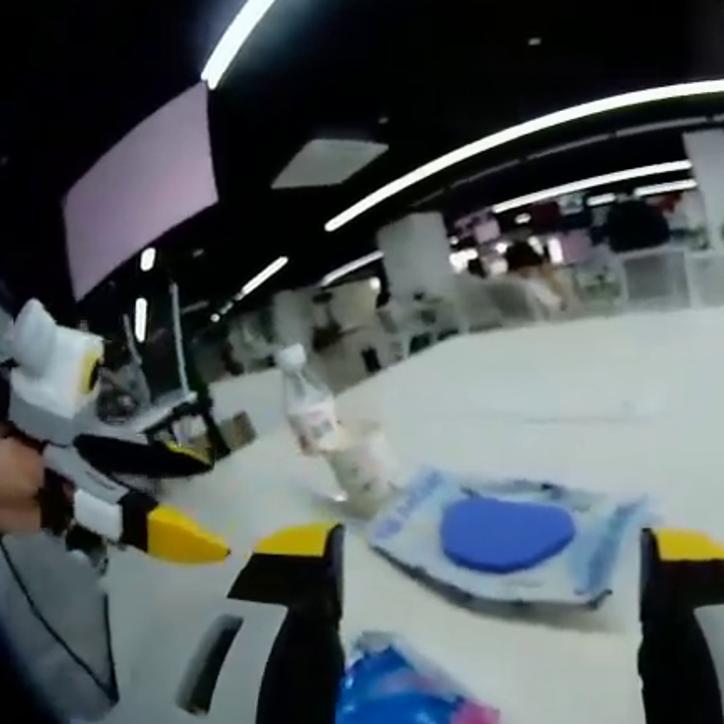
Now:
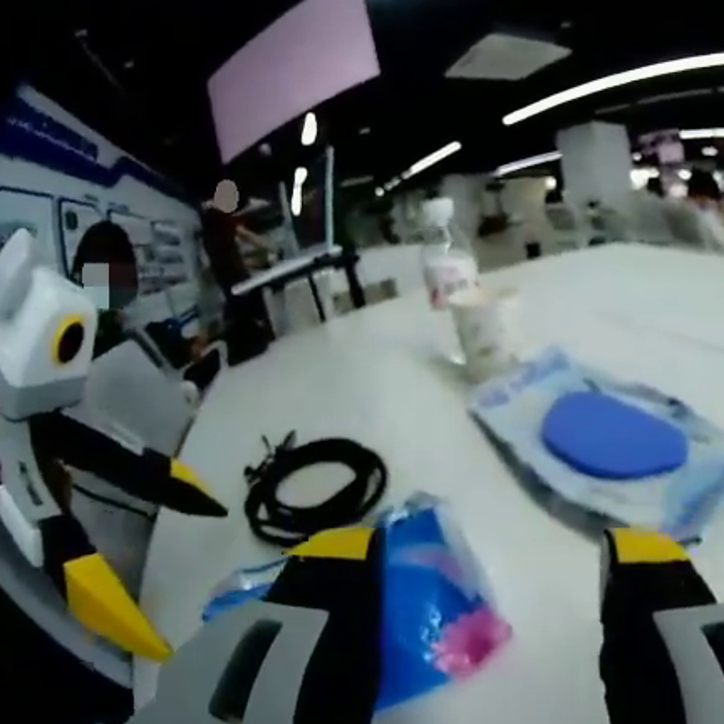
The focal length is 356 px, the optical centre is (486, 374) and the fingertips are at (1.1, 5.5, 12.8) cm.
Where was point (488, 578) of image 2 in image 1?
[458, 680]
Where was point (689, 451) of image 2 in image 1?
[575, 522]
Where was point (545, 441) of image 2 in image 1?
[449, 555]
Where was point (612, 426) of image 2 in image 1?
[501, 523]
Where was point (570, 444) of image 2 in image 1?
[472, 551]
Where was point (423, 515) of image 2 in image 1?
[383, 654]
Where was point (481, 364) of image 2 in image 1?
[366, 498]
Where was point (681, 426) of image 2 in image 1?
[561, 504]
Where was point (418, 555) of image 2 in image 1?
[394, 682]
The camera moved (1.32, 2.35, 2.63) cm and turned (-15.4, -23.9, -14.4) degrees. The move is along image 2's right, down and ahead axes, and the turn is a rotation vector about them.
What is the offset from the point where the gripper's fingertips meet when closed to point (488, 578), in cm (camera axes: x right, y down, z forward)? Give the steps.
In image 1: (458, 680)
Lens distortion: too large to triangulate
Estimated depth ~ 15.2 cm
Right of the camera ~ 0.1 cm
Down from the camera ~ 9.9 cm
Offset = (right, down, depth) - fingertips = (0.1, 9.9, 15.2) - (1.1, 5.5, 12.8) = (-1.0, 4.4, 2.4) cm
Would closing now pinch that exact spot? no
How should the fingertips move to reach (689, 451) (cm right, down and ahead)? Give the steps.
In image 1: (575, 522)
Lens distortion: too large to triangulate
Estimated depth ~ 18.8 cm
Right of the camera ~ 12.4 cm
Down from the camera ~ 4.7 cm
Offset = (right, down, depth) - fingertips = (12.4, 4.7, 18.8) - (1.1, 5.5, 12.8) = (11.3, -0.8, 6.0) cm
Would closing now pinch that exact spot? no
